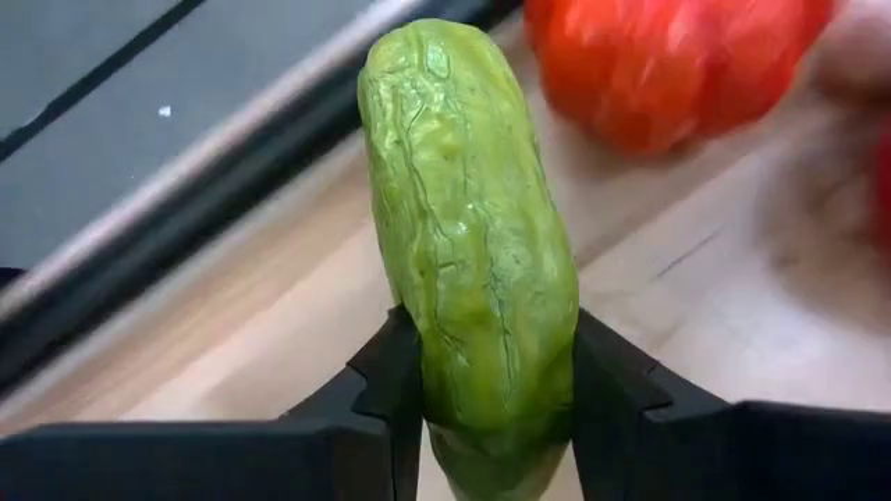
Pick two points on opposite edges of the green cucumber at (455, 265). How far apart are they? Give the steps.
Physical size ≈ 3.8 cm
Edge pixels: (390, 283), (566, 236)
Size in pixels = √((566 − 390)² + (283 − 236)²) = 182 px
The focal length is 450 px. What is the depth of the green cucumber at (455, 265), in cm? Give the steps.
Depth = focal length × physical size / size in pixels = 450 × 3.8 / 182 = 9.4 cm
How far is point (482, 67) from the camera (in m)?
0.097
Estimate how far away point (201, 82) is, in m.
1.211
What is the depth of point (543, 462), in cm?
9.3
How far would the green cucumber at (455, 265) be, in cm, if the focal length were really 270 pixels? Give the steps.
Depth = focal length × physical size / size in pixels = 270 × 3.8 / 182 = 5.6 cm
